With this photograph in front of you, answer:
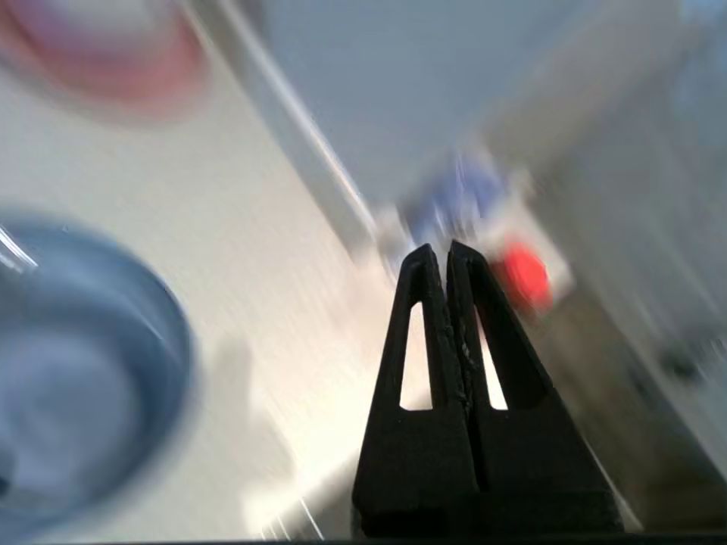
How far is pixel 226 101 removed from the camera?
0.544m

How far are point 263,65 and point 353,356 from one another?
0.334 metres

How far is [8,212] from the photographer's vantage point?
355 millimetres

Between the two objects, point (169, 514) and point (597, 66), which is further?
point (597, 66)

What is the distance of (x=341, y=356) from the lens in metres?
0.451

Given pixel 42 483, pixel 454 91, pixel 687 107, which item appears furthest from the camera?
pixel 687 107

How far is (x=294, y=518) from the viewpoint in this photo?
0.350 m

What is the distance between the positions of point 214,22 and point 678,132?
769mm

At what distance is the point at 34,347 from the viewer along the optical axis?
0.990 feet

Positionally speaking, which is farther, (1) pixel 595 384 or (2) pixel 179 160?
(1) pixel 595 384

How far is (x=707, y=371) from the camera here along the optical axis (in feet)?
2.864

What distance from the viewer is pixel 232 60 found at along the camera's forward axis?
567mm

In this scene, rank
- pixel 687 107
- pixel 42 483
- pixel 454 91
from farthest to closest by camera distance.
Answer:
pixel 687 107 → pixel 454 91 → pixel 42 483

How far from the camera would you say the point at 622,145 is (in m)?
0.887

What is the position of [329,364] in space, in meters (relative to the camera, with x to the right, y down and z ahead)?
(-0.030, 0.082, 0.438)

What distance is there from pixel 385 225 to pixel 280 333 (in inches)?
6.64

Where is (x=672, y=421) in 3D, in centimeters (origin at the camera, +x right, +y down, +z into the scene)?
(55.5, 27.0, 82.7)

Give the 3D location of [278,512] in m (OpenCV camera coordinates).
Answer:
(-0.060, 0.169, 0.346)

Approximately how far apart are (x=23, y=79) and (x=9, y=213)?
0.134 m

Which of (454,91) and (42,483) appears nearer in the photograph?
(42,483)

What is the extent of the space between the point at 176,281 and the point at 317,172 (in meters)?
0.201

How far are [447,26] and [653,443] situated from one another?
834mm

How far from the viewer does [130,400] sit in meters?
0.317
